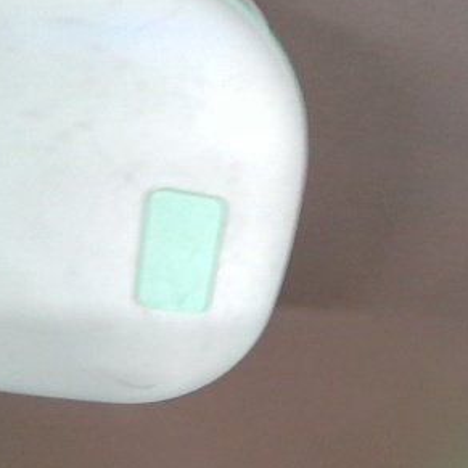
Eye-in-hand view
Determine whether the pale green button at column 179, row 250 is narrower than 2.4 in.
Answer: yes
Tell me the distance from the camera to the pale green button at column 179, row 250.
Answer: approximately 8.0 in
